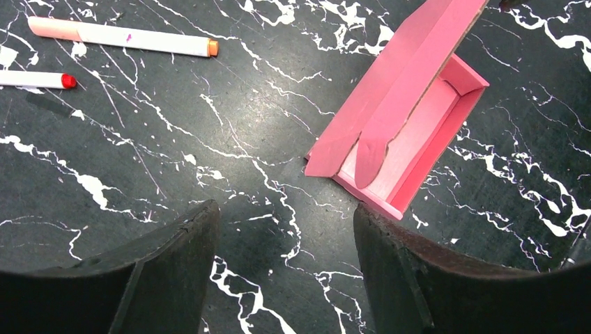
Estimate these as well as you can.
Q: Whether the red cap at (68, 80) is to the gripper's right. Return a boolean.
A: False
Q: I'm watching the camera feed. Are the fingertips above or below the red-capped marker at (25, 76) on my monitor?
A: Below.
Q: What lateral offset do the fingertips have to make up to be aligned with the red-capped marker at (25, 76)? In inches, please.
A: 6.9 inches to the left.
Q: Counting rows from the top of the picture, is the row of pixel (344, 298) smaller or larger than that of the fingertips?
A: Larger.
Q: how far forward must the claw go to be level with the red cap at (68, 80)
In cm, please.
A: Around 9.3 centimetres.
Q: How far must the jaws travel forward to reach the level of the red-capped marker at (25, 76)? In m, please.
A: Around 0.093 metres.
